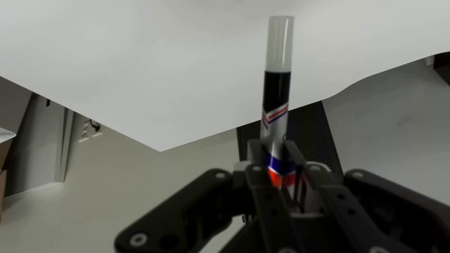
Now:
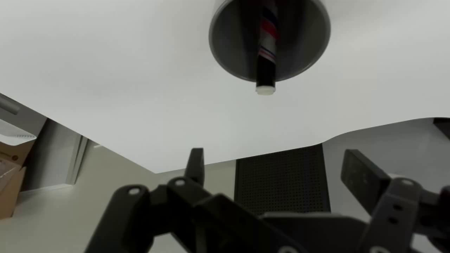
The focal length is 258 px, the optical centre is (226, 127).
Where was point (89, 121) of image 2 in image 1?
[90, 94]
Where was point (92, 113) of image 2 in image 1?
[93, 84]
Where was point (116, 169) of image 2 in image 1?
[108, 160]
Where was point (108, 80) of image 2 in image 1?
[114, 38]
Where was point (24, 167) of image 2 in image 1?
[4, 171]
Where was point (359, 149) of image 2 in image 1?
[358, 105]
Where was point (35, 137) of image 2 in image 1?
[14, 134]
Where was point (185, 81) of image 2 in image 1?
[201, 31]
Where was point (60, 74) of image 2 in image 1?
[58, 34]
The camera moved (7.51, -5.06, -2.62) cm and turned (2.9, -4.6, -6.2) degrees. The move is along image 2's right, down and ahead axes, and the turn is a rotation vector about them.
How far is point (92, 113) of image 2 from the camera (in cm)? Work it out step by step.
Same point in image 1: (93, 84)
Lens distortion: small
Corrected for the turn = (93, 84) rotated by (-2.9, 4.6, 6.2) degrees = (124, 86)
Parallax in x = 124 - 92 = 32 px
Pixels from centre = 124 - 226 = -102 px
Depth = (focal length · move right - pixels from centre · move ahead) / parallax = (258 · 7.51 - (-102) · (-2.62)) / 32 = (1937.58 - 267.24) / 32 = 1670.34 / 32 = 52.2 cm
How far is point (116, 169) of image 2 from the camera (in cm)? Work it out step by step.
Same point in image 1: (108, 160)
Lens distortion: small
Corrected for the turn = (108, 160) rotated by (-2.9, 4.6, 6.2) degrees = (128, 160)
Parallax in x = 128 - 116 = 12 px
Pixels from centre = 128 - 226 = -98 px
Depth = (focal length · move right - pixels from centre · move ahead) / parallax = (258 · 7.51 - (-98) · (-2.62)) / 12 = (1937.58 - 256.76) / 12 = 1680.82 / 12 = 140.1 cm
